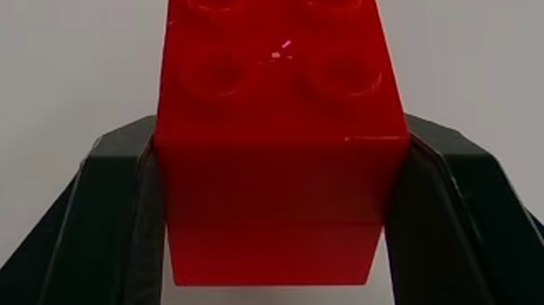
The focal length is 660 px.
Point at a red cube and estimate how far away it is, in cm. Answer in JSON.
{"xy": [281, 126], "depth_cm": 8.1}
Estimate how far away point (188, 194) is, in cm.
8.7
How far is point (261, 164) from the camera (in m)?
0.082
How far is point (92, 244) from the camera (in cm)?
6.5
